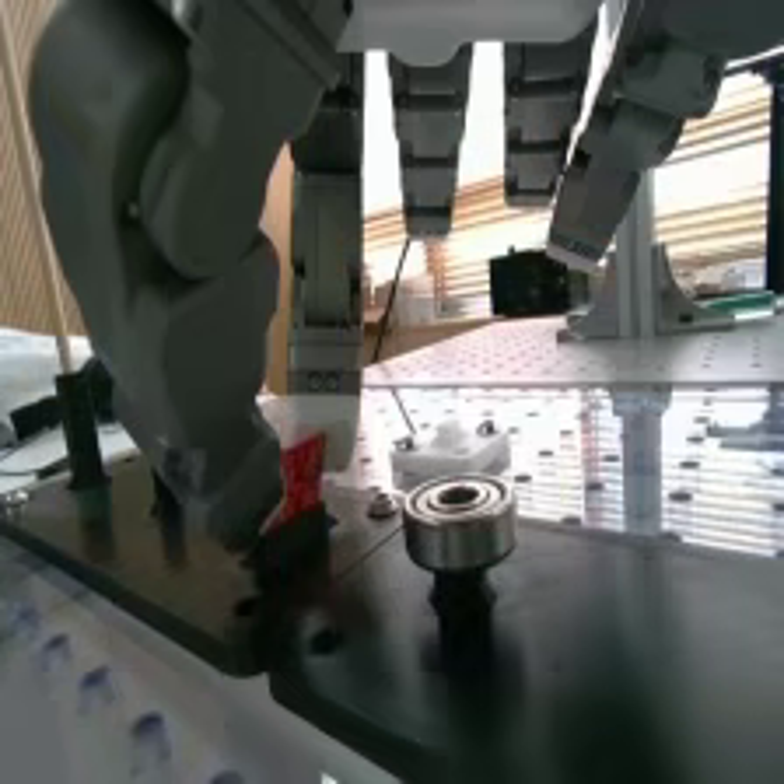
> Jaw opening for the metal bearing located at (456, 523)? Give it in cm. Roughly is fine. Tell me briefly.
The width across the metal bearing located at (456, 523) works out to 2cm.
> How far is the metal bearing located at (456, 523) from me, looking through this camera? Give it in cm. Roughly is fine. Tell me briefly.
The distance between the lens and the metal bearing located at (456, 523) is 9cm.
